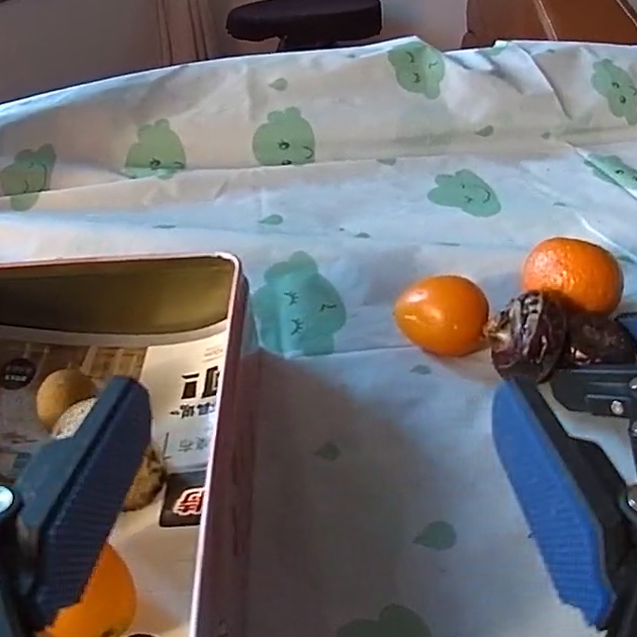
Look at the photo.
(1) Quick check: width of the smaller orange at pixel (x=440, y=312)?
A: 1.6 in
B: 3.0 in
Solution: A
(2) The smaller orange at pixel (x=440, y=312) or the big orange at pixel (x=104, y=610): which one is farther away from the camera?
A: the big orange
B: the smaller orange
Solution: B
(3) How much distance lies between the big orange at pixel (x=104, y=610) and the smaller orange at pixel (x=440, y=312), point to point?
A: 6.5 in
B: 12.0 in
Solution: A
